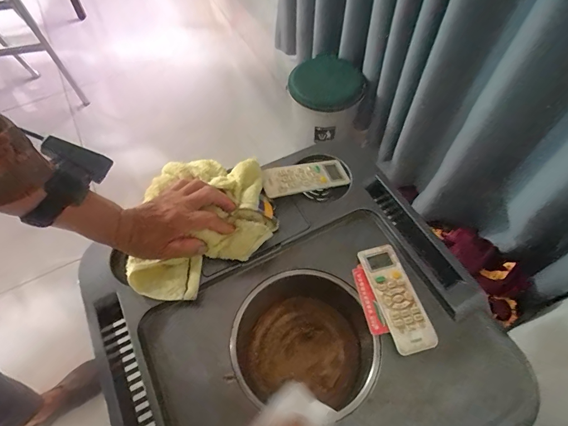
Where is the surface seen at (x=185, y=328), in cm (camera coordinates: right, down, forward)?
(-12.0, 13.9, 42.1)

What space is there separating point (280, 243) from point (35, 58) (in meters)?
1.597

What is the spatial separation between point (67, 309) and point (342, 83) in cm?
163.0

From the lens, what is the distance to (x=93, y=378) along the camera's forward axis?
2.897ft

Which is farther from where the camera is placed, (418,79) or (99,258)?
(418,79)

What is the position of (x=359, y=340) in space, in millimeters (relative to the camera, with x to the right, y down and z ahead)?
(103, 175, 477)

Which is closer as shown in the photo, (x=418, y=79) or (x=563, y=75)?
(x=563, y=75)

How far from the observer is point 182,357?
0.406 m

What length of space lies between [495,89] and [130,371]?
618mm

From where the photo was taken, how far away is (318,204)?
51.2 centimetres

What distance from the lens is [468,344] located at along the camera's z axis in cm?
41.1

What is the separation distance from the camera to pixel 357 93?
4.138 feet

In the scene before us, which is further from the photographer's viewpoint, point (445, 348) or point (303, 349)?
point (303, 349)

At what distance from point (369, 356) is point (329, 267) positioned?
129mm

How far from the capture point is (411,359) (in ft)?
1.323

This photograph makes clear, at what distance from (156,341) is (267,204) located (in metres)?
0.218

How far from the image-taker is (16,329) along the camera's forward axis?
64.10 inches

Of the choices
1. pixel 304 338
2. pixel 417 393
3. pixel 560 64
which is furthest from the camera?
pixel 304 338

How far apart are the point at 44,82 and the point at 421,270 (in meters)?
1.744

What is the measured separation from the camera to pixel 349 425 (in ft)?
1.199

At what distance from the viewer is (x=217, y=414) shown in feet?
1.239

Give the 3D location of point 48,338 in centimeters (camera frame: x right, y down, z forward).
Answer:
(-111.8, 59.7, 165.4)

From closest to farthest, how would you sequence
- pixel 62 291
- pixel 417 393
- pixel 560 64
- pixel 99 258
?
1. pixel 560 64
2. pixel 417 393
3. pixel 99 258
4. pixel 62 291
